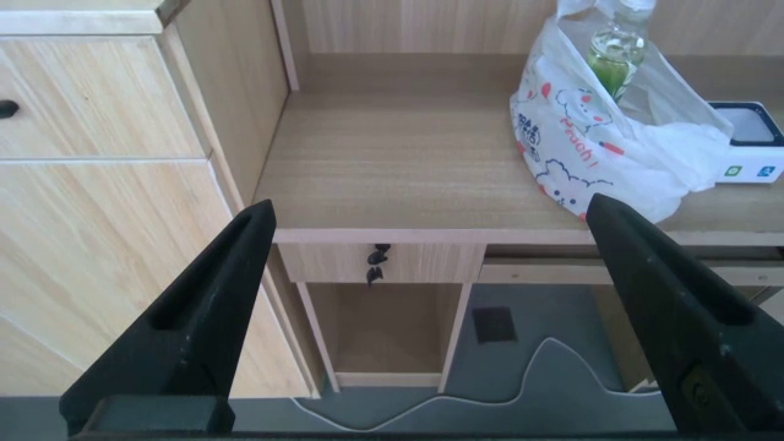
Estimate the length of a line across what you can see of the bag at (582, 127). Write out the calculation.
True span ≈ 23.4 cm
Endpoints: (526, 162), (675, 70)
Span in pixels = sqrt((675 - 526)^2 + (162 - 70)^2) = 175 px
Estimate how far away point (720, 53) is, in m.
0.711
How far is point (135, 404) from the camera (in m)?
0.064
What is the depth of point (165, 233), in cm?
48.8
